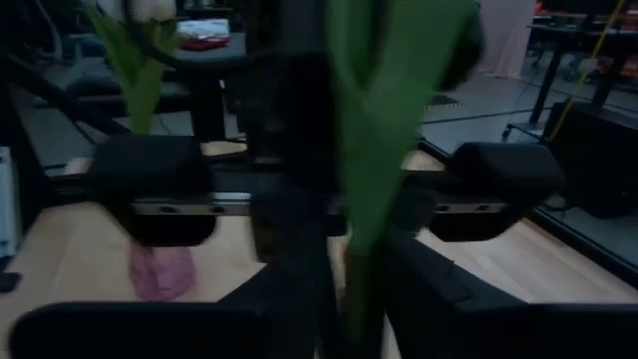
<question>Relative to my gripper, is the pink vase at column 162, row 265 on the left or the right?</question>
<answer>left</answer>
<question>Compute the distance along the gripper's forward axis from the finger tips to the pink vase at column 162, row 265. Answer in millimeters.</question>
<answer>198 mm</answer>
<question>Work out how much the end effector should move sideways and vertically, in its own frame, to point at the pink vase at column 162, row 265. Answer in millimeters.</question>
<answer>184 mm to the left; 154 mm down</answer>
